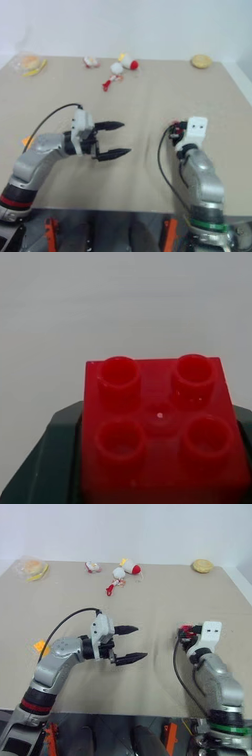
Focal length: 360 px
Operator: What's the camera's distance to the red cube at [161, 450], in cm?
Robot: 6.7
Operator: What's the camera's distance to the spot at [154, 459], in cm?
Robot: 6.6
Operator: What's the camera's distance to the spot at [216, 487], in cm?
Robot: 6.4
